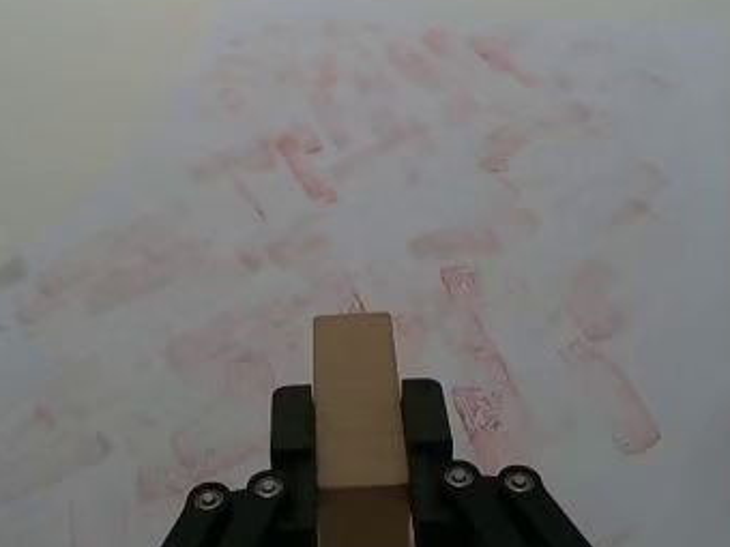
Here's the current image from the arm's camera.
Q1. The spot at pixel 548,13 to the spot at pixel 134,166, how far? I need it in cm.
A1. Roughly 18.6 centimetres.

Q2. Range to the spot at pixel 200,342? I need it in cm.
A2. 23.7 centimetres.

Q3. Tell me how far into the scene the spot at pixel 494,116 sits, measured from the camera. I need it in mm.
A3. Depth: 307 millimetres.

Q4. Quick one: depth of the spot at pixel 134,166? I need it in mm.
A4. That's 292 millimetres.

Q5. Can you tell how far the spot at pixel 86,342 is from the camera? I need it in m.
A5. 0.237 metres.

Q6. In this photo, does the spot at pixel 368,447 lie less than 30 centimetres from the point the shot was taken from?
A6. yes

